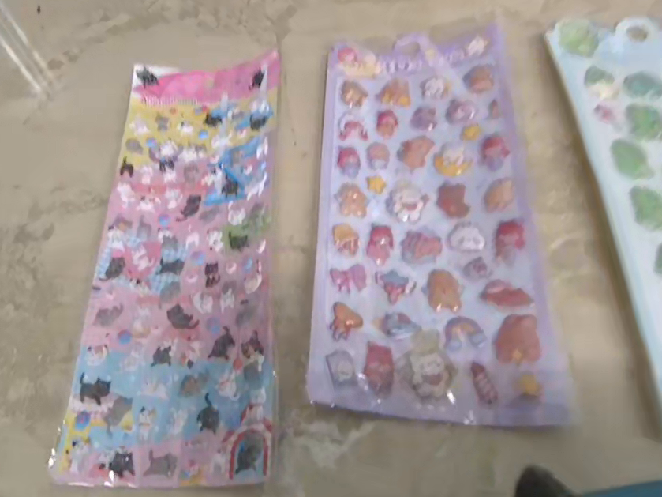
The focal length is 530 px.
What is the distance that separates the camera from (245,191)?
0.268m

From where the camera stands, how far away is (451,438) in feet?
0.700

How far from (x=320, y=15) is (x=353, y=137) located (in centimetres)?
10.1

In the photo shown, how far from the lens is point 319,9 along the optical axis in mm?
332

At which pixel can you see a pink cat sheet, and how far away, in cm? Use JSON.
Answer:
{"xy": [180, 262], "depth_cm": 25.4}

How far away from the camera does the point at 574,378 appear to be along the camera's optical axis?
219mm

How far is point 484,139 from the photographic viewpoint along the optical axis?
26.7 centimetres

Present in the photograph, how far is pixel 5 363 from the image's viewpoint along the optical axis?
0.244m

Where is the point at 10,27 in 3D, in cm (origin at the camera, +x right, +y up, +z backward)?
(-25.2, 16.3, -37.0)

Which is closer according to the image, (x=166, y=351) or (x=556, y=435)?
(x=556, y=435)

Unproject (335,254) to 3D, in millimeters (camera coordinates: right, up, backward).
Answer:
(0, -1, -248)

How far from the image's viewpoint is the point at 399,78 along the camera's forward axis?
29.4cm

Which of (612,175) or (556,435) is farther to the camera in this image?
(612,175)

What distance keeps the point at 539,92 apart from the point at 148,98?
0.218m

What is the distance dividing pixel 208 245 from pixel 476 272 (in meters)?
0.123

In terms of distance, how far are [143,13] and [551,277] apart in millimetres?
306

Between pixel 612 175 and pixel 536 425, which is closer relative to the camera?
pixel 536 425

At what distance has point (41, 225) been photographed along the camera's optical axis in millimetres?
279

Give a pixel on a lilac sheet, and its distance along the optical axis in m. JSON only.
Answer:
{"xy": [433, 237], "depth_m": 0.249}
